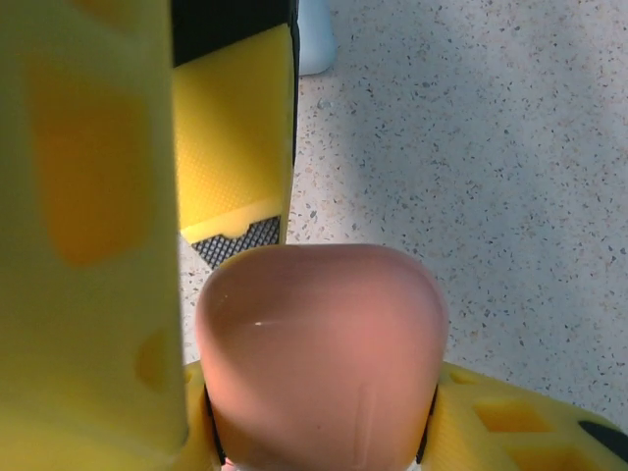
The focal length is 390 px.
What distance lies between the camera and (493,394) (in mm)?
71

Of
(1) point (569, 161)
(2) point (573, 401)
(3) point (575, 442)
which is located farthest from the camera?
(1) point (569, 161)

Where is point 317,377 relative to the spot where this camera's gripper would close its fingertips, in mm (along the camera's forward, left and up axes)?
(-32, 1, 13)

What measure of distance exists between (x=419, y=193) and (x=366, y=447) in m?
0.196

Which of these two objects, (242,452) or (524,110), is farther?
(524,110)

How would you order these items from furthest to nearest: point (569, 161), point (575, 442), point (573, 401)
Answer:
point (569, 161)
point (573, 401)
point (575, 442)

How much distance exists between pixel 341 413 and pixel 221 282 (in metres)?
0.030

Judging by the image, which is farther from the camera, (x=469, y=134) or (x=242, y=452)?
(x=469, y=134)

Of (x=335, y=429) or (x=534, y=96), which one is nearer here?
(x=335, y=429)

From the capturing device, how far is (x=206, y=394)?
0.076m

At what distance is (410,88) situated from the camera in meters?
0.255

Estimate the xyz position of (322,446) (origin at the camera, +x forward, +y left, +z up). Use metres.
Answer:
(0.070, -0.001, -0.038)

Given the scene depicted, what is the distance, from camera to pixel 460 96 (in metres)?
0.258

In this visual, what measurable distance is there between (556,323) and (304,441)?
231 mm

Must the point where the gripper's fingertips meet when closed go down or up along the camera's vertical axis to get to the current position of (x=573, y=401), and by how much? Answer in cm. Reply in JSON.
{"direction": "down", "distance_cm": 6.6}

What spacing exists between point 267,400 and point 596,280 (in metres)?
0.265

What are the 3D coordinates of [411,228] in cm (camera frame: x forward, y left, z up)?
(24.1, -6.0, 0.7)

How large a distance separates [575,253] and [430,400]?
0.766 feet

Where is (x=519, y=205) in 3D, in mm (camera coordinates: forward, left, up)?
(250, -134, 22)

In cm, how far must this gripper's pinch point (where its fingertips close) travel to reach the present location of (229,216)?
4.6

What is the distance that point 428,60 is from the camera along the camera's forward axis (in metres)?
0.260

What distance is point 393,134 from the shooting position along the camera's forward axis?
0.818ft

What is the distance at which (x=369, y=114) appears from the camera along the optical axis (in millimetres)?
250

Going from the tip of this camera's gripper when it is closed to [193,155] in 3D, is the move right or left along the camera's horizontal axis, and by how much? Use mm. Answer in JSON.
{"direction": "left", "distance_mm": 29}

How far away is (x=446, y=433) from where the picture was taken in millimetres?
71

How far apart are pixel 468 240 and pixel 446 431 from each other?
0.190 m

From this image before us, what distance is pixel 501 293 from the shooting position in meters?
0.240
